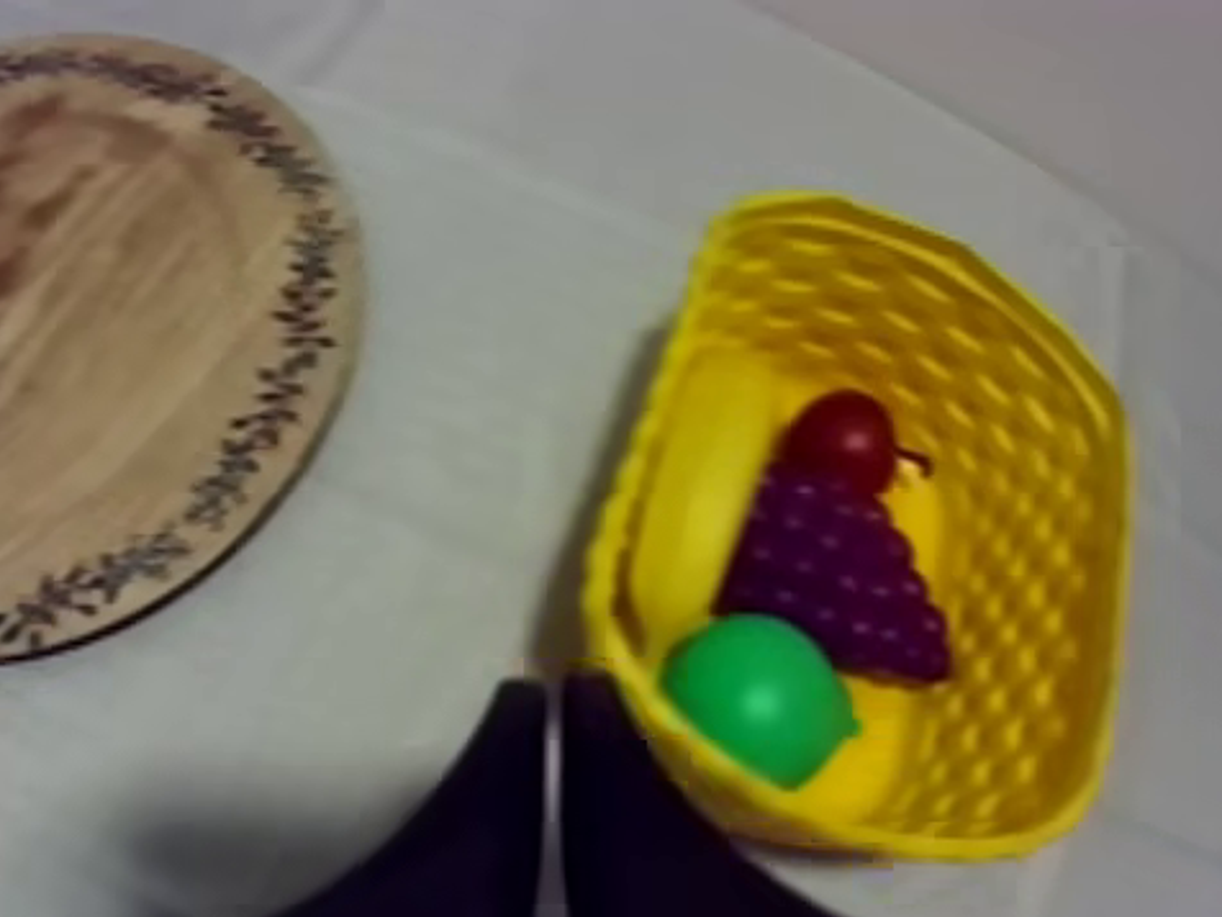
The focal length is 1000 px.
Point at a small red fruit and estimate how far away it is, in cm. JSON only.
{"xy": [838, 437], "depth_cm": 37.5}
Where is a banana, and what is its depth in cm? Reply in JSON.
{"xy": [699, 489], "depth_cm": 33.2}
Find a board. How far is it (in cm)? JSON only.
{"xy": [24, 335], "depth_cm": 35.0}
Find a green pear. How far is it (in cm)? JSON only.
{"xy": [761, 699], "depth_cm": 30.8}
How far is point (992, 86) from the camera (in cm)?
52.4
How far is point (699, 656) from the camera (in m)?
0.316
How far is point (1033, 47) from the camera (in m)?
0.495
